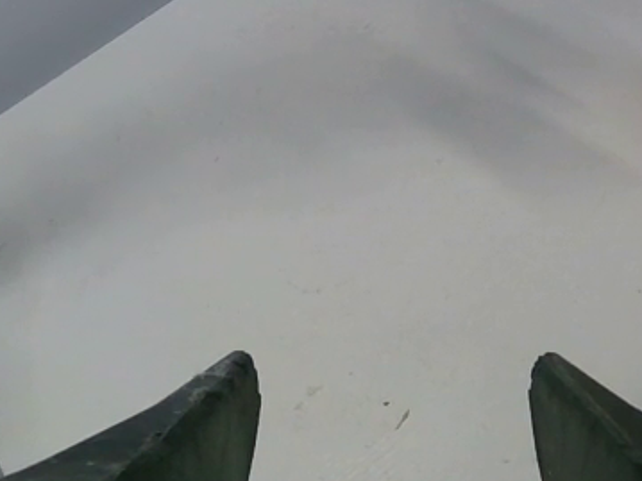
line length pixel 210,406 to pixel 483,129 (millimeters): 490
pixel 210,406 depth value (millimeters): 112
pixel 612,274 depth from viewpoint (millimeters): 442
